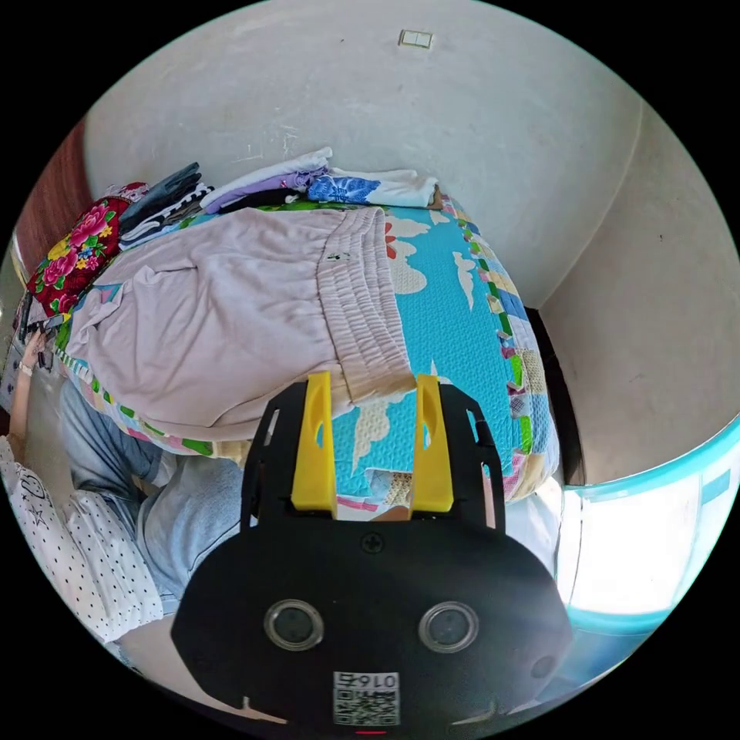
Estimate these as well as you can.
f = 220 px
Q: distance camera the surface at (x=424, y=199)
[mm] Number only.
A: 642
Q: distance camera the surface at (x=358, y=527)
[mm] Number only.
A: 49
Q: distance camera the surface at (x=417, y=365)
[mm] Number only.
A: 316
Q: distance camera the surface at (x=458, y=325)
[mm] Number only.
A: 361
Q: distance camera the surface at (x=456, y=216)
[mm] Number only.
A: 663
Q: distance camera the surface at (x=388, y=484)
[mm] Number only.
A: 275
